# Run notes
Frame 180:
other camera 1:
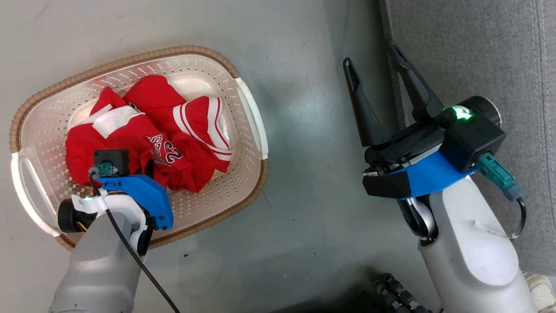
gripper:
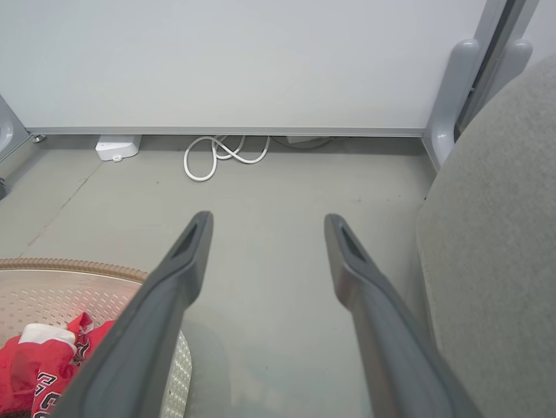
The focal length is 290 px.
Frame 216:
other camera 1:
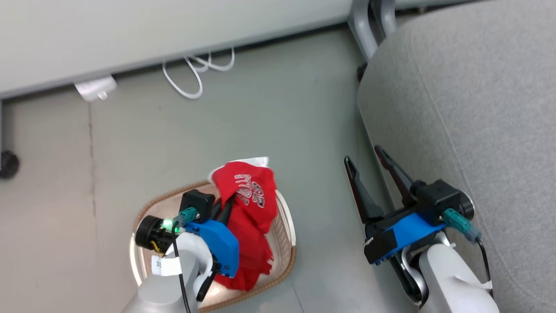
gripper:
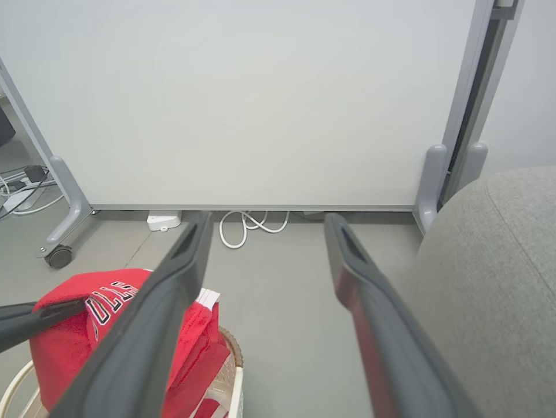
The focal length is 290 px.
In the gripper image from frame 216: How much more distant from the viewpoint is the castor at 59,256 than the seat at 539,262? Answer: The castor at 59,256 sits 0.500 m further back.
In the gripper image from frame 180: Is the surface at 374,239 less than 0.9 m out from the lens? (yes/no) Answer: Yes
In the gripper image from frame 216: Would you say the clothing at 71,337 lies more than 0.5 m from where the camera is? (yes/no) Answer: No
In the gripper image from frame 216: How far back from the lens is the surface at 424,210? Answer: About 0.679 m from the camera.
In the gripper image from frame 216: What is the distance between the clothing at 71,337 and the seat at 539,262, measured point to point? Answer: Straight line: 0.376 m.
